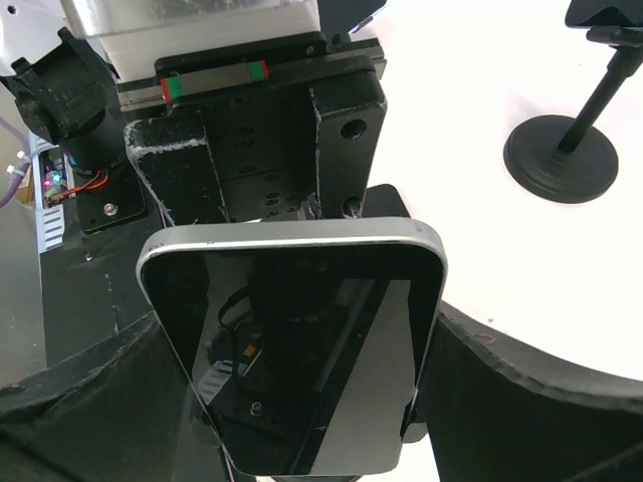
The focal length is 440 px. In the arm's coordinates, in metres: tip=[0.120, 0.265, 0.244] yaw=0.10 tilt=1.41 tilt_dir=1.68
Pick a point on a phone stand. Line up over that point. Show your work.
Phone stand: at (559, 151)
Going straight down, the gripper lands at: (320, 413)
Error right in the picture ≈ 0.261 m
Error up in the picture ≈ 0.258 m
Picture right, in the arm's axes = (cos(yaw), sin(yaw)) = (cos(0.10), sin(0.10)) = (0.995, 0.100)
Picture up, in the arm's axes = (-sin(yaw), cos(yaw)) = (-0.100, 0.995)
Move = error right * picture right + error up * picture up = 0.261 * (0.995, 0.100) + 0.258 * (-0.100, 0.995) = (0.234, 0.283) m
Goal = tip + move = (0.120, 0.265) + (0.234, 0.283) = (0.354, 0.548) m
Distance to move = sqrt(0.234^2 + 0.283^2) = 0.367 m
Lined up already (within 0.02 m)? 0.367 >= 0.02, so no
